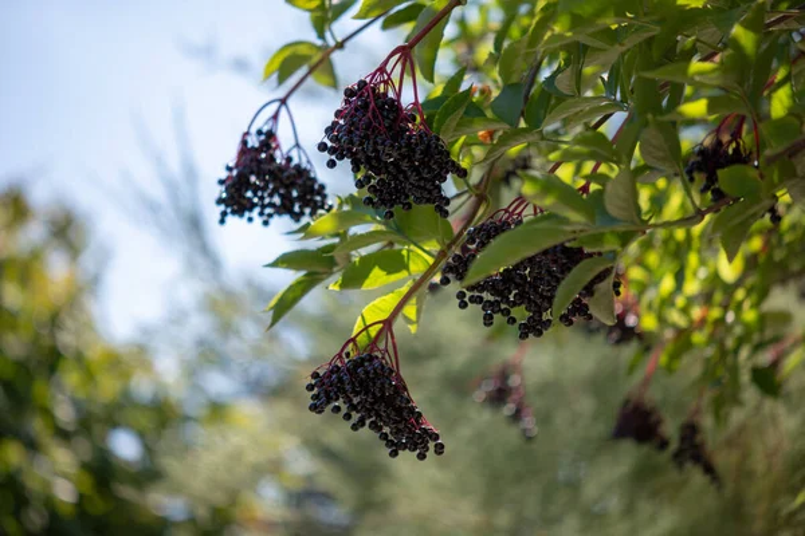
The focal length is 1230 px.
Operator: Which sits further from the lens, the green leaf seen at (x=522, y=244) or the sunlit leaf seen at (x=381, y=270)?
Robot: That's the sunlit leaf.
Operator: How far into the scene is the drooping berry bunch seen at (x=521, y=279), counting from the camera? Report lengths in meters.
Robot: Close to 0.762 m.
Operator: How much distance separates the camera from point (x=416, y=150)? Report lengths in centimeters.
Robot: It's roughly 76.5 cm from the lens.
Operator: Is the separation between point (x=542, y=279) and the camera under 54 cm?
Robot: no
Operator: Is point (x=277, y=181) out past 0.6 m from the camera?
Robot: yes
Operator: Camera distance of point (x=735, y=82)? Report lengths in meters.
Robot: Estimated at 0.696 m.
